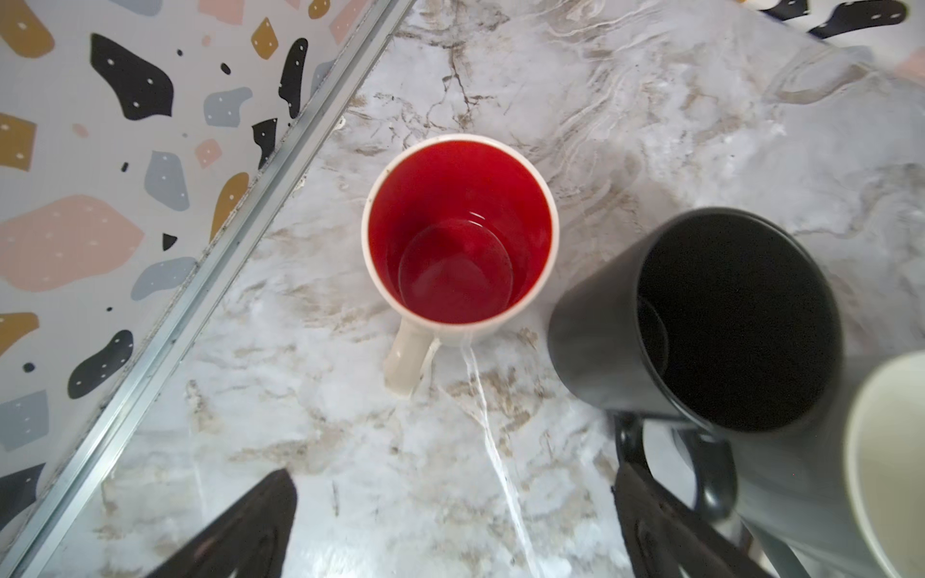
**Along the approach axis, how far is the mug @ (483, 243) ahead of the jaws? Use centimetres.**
14.5 centimetres

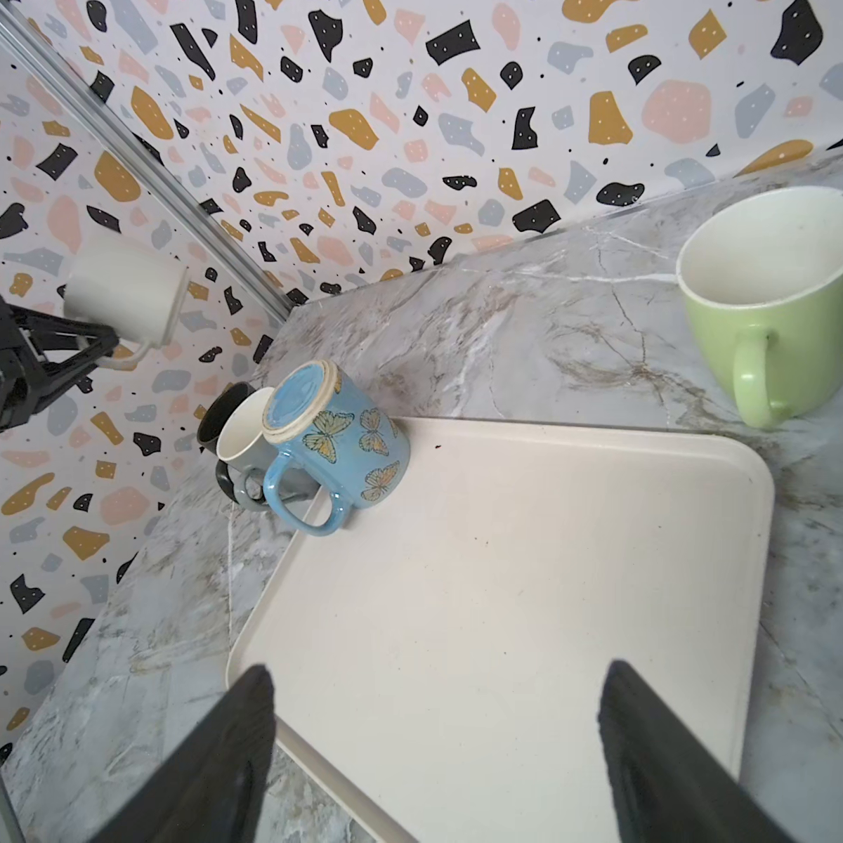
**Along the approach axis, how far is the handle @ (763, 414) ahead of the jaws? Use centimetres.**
14.2 centimetres

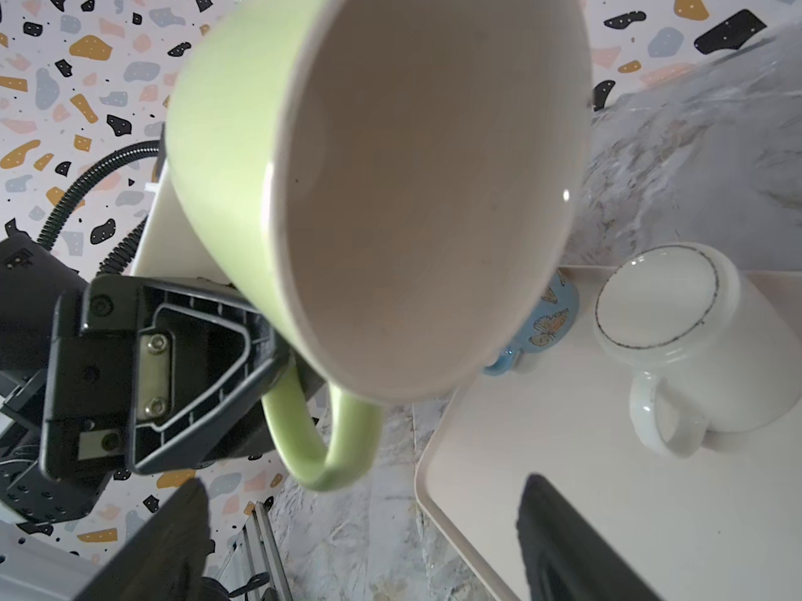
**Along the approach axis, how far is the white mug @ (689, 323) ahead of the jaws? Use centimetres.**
12.7 centimetres

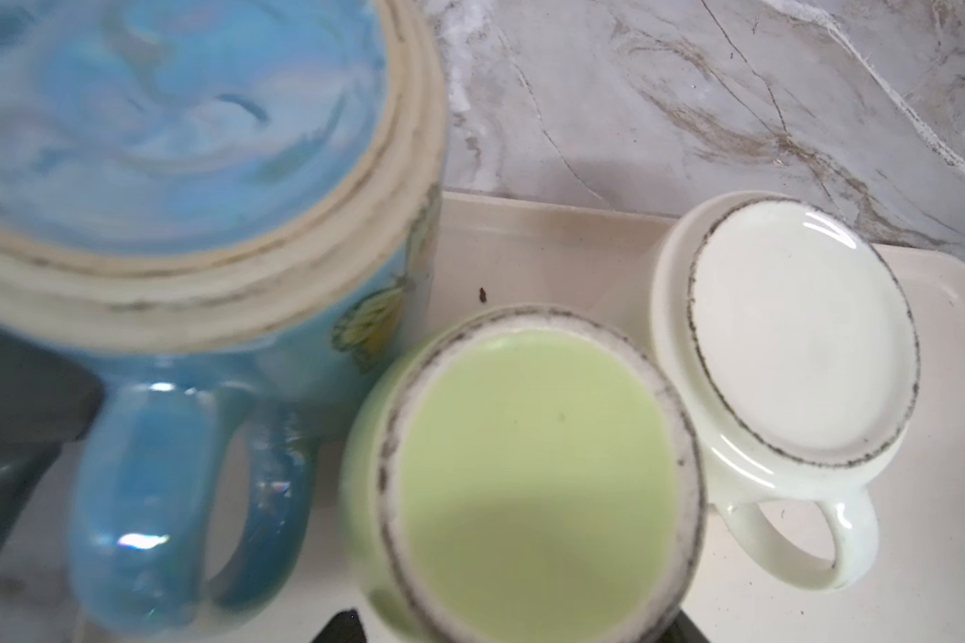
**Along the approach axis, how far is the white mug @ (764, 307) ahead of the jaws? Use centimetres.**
5.0 centimetres

